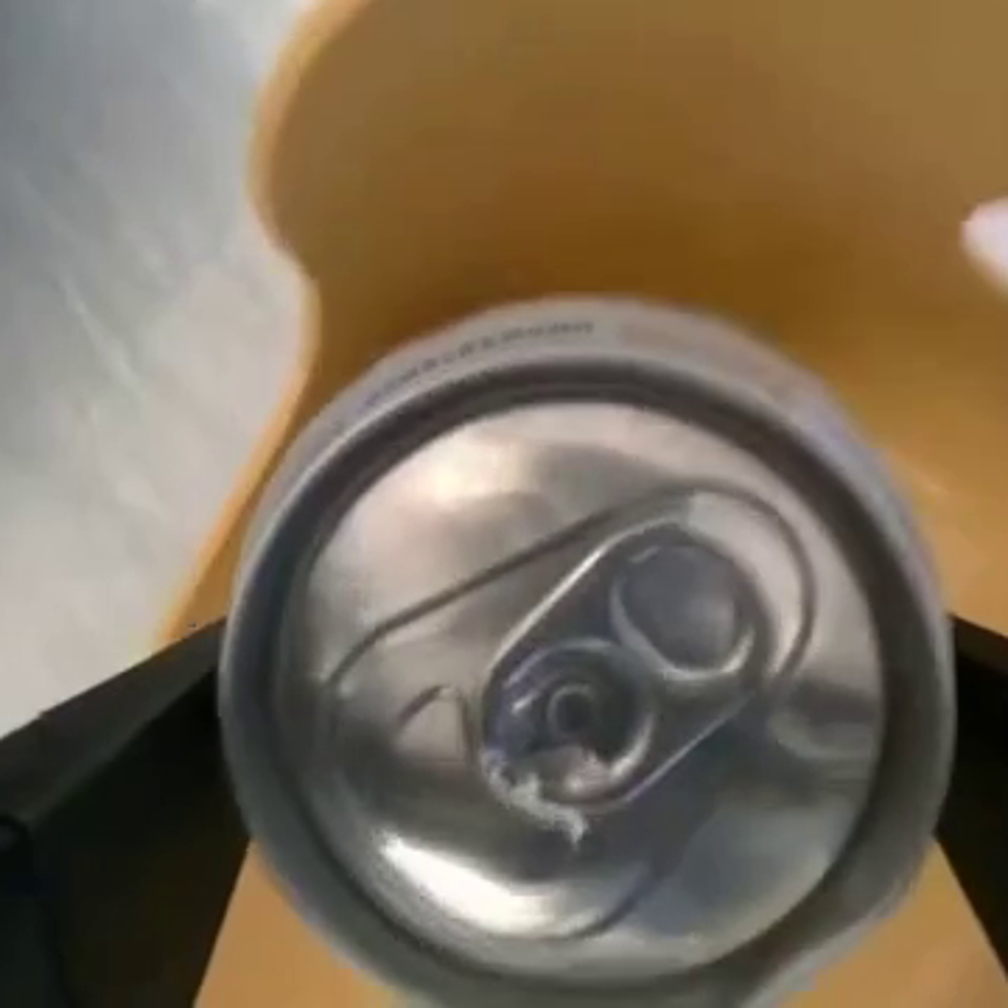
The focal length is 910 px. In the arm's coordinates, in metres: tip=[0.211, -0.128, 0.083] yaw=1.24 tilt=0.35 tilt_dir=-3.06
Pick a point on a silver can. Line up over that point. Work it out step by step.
Silver can: pixel (581, 659)
Spot straight below the gripper: (595, 662)
Error right in the picture ≈ 0.001 m
Error up in the picture ≈ 0.009 m
Picture right, in the arm's axes = (cos(yaw), sin(yaw)) = (cos(1.24), sin(1.24)) = (0.325, 0.946)
Picture up, in the arm's axes = (-sin(yaw), cos(yaw)) = (-0.946, 0.325)
Move = error right × picture right + error up × picture up = 0.001 × (0.325, 0.946) + 0.009 × (-0.946, 0.325) = (-0.008, 0.004) m
New position = tip + move = (0.211, -0.128) + (-0.008, 0.004) = (0.203, -0.124) m
Distance to move = √((-0.008)² + 0.004²) = 0.009 m
Lined up already (within 0.02 m)? 0.009 < 0.02, so yes
